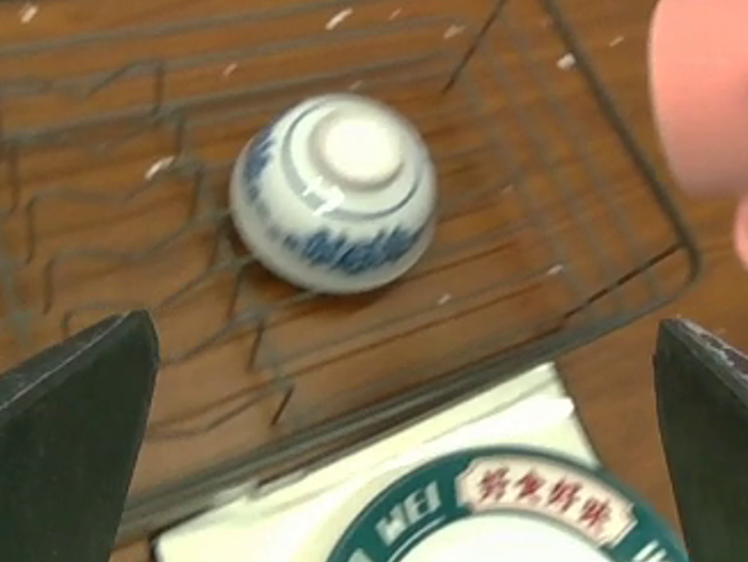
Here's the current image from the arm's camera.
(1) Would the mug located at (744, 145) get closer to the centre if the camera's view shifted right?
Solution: yes
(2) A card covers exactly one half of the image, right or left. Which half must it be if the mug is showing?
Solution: left
